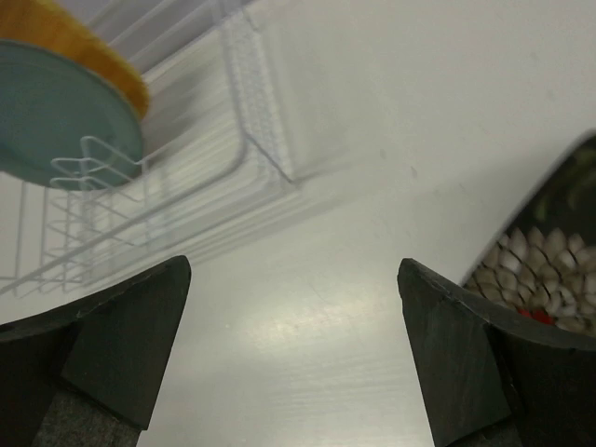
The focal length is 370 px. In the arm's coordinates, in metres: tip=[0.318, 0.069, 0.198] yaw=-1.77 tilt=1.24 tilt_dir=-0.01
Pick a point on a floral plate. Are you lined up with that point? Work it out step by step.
Floral plate: at (549, 269)
Where the gripper would land if lowered vertically: (413, 304)
Error right in the image ≈ 0.098 m
Error up in the image ≈ 0.018 m
Image right, in the arm's axes = (cos(yaw), sin(yaw)) = (cos(-1.77), sin(-1.77)) = (-0.198, -0.980)
Image up, in the arm's axes = (-sin(yaw), cos(yaw)) = (0.980, -0.198)
Move = error right * image right + error up * image up = 0.098 * (-0.198, -0.980) + 0.018 * (0.980, -0.198) = (-0.002, -0.100) m
Target = tip + move = (0.318, 0.069) + (-0.002, -0.100) = (0.316, -0.031) m
Length of the move = sqrt((-0.002)^2 + (-0.100)^2) = 0.100 m
Lined up (within 0.02 m)? 0.100 >= 0.02, so no
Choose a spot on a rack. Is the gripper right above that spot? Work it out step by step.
Rack: at (251, 103)
Where the gripper would land if lowered vertically: (413, 304)
Error right in the image ≈ -0.167 m
Error up in the image ≈ 0.244 m
Image right, in the arm's axes = (cos(yaw), sin(yaw)) = (cos(-1.77), sin(-1.77)) = (-0.198, -0.980)
Image up, in the arm's axes = (-sin(yaw), cos(yaw)) = (0.980, -0.198)
Move = error right * image right + error up * image up = -0.167 * (-0.198, -0.980) + 0.244 * (0.980, -0.198) = (0.272, 0.115) m
Target = tip + move = (0.318, 0.069) + (0.272, 0.115) = (0.590, 0.184) m
Length of the move = sqrt(0.272^2 + 0.115^2) = 0.295 m
Lined up (within 0.02 m)? 0.295 >= 0.02, so no
